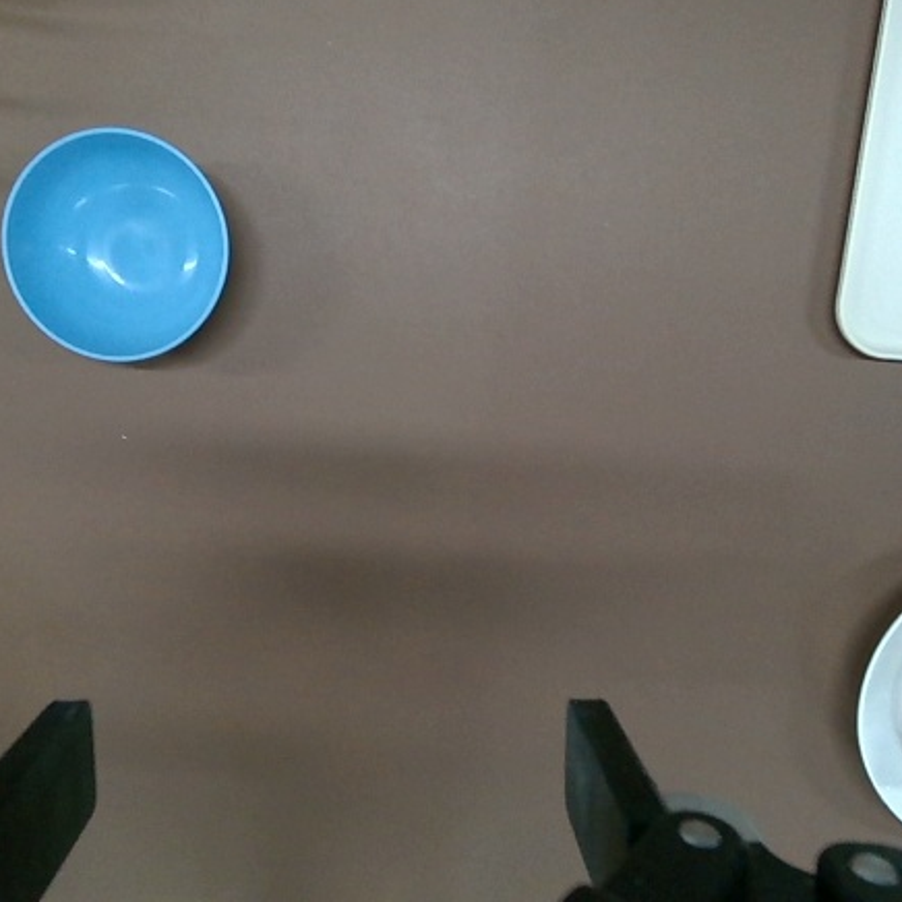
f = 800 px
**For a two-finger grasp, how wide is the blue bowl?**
13.6 cm.

